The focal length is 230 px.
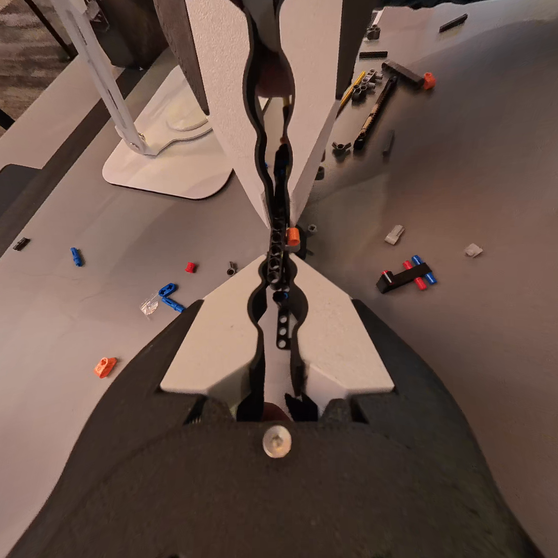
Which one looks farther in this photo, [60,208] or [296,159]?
[60,208]

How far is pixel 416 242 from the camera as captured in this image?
18.5 cm

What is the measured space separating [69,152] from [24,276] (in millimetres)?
179

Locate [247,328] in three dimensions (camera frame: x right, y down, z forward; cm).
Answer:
(-1.1, 1.7, 8.2)

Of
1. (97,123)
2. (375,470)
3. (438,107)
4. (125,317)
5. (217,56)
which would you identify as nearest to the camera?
(375,470)

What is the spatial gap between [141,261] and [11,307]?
14.0cm

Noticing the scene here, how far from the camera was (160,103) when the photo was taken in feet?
1.01

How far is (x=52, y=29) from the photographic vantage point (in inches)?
50.84

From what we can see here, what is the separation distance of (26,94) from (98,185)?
2.88 metres

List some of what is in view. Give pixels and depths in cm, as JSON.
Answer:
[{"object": "orange bush", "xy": [292, 236], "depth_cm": 13.5}, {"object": "black assembly", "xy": [276, 244], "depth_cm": 12.5}, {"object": "toothed rack", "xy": [374, 112], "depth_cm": 23.3}, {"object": "short black holed beam", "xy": [283, 330], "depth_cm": 16.9}, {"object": "orange connector", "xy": [105, 367], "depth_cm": 18.4}]

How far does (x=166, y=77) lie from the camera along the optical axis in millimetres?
329

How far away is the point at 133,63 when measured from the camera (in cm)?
35.3

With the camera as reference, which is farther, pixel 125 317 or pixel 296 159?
pixel 125 317

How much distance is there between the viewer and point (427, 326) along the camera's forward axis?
16.2 cm

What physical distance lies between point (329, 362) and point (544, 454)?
160 millimetres

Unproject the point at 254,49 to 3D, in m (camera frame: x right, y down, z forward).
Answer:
(-0.011, -0.100, 0.102)

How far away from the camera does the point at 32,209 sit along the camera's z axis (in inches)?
11.13

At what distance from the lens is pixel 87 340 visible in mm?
204
